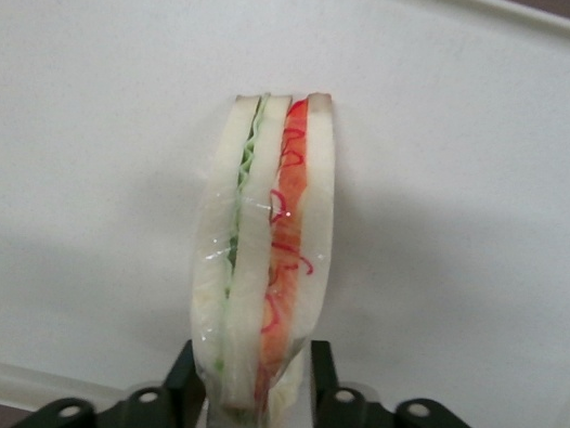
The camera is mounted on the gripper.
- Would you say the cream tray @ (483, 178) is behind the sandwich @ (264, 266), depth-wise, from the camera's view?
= Yes
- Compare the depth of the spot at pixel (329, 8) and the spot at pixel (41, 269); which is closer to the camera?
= spot at pixel (329, 8)
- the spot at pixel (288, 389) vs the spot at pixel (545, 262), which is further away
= spot at pixel (545, 262)
